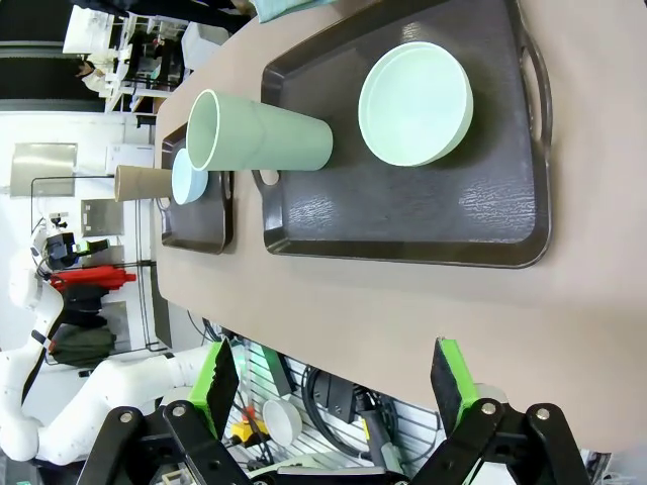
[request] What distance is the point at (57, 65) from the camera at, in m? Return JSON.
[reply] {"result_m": 2.917}
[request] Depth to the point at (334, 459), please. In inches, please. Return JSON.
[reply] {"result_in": 27.9}
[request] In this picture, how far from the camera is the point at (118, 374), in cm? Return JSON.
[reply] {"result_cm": 76.6}
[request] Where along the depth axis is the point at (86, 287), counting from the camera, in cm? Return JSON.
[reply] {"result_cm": 341.1}
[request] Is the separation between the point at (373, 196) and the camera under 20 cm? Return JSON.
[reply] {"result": false}
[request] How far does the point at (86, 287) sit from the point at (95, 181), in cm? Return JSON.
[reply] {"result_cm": 118.5}
